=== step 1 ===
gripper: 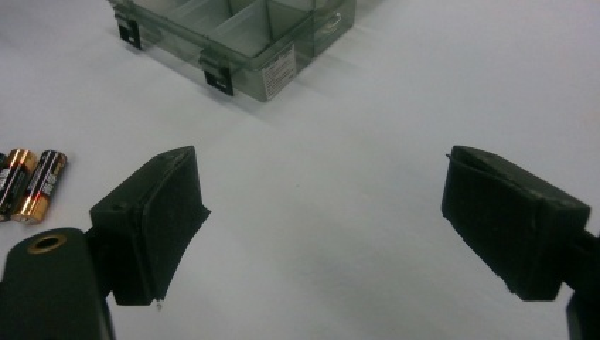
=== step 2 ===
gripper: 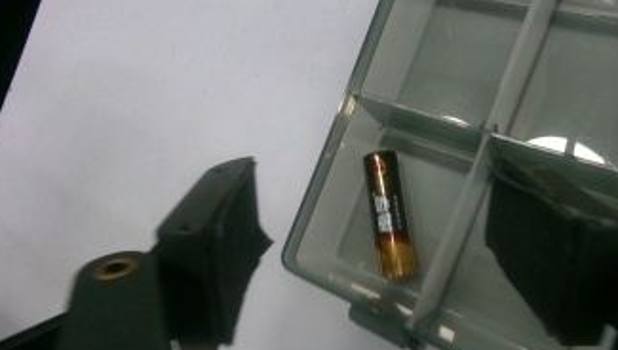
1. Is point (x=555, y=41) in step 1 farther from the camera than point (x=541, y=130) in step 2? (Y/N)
Y
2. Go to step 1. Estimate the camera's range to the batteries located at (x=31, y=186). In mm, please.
191
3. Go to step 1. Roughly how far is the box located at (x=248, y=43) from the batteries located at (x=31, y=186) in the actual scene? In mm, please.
180
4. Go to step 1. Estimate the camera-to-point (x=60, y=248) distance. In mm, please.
61
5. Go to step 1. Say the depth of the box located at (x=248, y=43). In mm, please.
252
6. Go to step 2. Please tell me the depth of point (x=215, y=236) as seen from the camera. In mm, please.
74
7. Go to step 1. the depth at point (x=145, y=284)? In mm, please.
68
